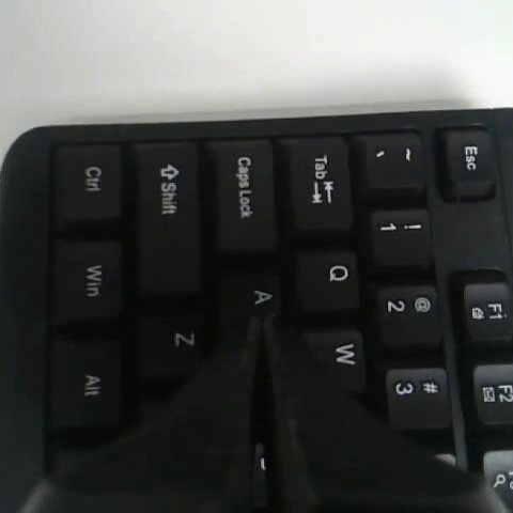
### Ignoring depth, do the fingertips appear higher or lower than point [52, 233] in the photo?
The fingertips are lower in the photo.

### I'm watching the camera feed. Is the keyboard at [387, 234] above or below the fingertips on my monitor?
The keyboard at [387, 234] appears above the fingertips in the camera image.

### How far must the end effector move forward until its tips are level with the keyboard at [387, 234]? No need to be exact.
2 cm ahead.

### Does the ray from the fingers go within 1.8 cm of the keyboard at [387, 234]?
No.

